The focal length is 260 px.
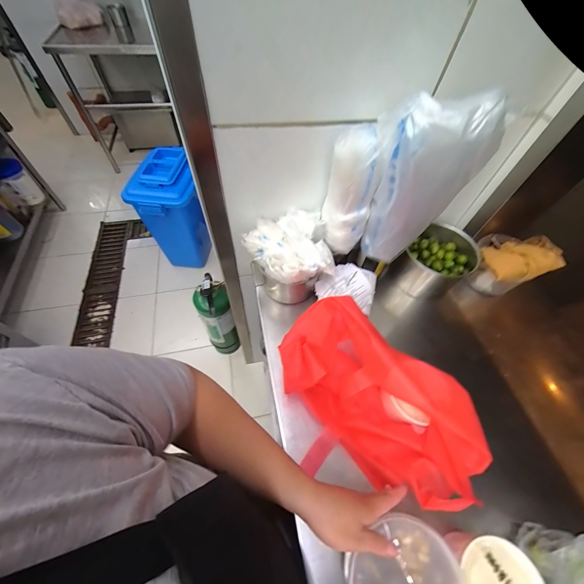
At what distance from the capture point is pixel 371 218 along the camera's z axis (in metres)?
0.53

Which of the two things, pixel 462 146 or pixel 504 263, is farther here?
pixel 504 263

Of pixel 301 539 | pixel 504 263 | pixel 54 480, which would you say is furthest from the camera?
pixel 504 263

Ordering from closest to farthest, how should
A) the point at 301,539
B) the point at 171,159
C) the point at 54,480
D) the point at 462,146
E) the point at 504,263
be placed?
the point at 54,480 < the point at 462,146 < the point at 301,539 < the point at 504,263 < the point at 171,159

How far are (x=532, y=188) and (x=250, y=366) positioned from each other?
126.6 centimetres

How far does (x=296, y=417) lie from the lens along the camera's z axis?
1.658 feet

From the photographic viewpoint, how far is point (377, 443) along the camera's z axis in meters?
0.44

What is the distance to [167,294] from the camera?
155.9 cm

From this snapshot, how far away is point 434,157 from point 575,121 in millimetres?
325

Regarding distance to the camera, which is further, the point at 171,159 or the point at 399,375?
the point at 171,159

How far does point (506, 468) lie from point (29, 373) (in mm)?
728

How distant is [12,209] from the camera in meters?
1.49

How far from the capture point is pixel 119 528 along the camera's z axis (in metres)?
0.15

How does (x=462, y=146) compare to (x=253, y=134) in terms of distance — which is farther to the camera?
(x=253, y=134)

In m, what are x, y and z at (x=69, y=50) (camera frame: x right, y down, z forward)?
(-1.192, -1.290, 1.386)

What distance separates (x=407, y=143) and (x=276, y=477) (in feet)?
1.57

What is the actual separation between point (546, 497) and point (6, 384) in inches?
28.40

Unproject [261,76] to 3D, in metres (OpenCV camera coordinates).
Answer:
(-0.048, -0.338, 0.406)

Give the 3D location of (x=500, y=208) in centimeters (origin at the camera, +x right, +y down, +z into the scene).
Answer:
(49.0, -19.6, 61.0)

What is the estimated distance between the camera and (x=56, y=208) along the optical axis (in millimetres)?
1763

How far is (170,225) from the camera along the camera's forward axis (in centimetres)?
135.2

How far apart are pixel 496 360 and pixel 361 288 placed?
0.34m

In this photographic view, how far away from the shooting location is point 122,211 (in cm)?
186.0
